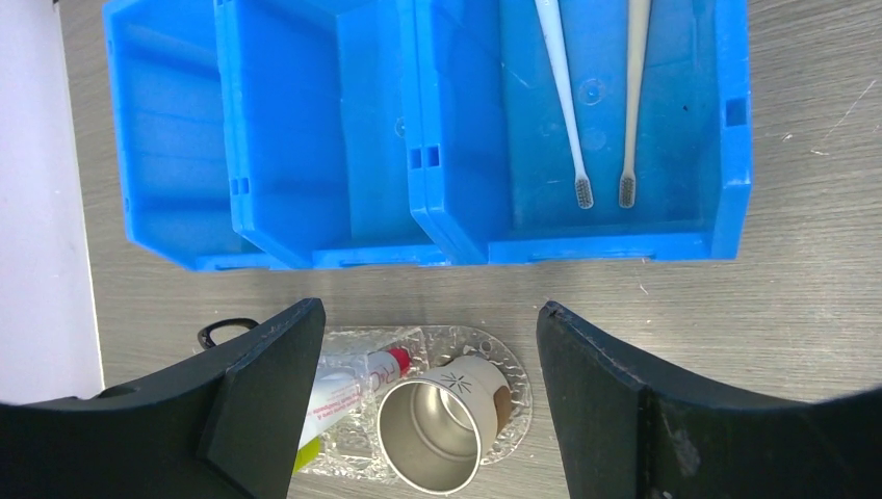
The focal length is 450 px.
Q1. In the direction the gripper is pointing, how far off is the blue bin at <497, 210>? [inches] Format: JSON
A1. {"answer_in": 5.7}

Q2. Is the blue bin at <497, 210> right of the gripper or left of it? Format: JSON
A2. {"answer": "right"}

